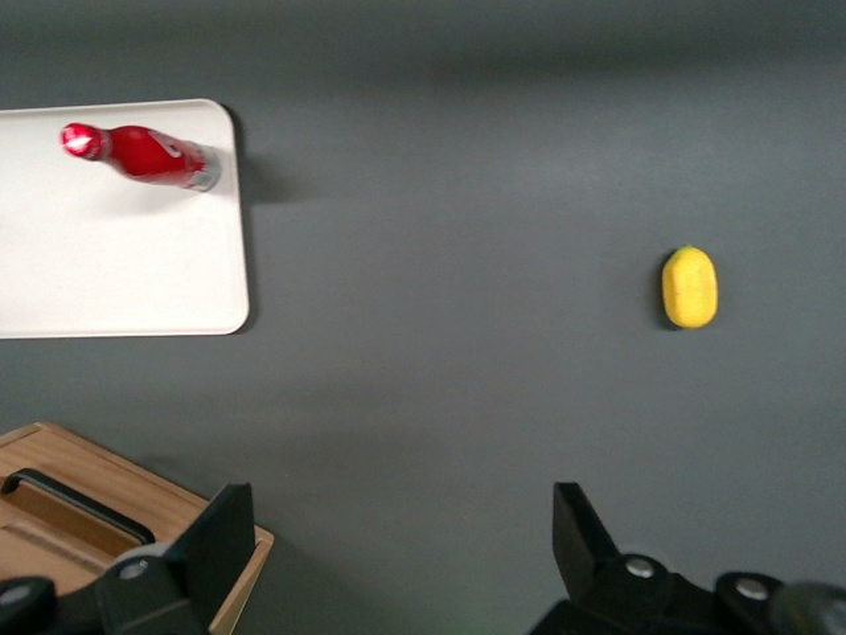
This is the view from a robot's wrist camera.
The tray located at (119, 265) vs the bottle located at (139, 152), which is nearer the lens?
bottle
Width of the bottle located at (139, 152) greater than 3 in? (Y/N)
N
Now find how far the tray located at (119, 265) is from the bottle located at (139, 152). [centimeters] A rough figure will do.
21
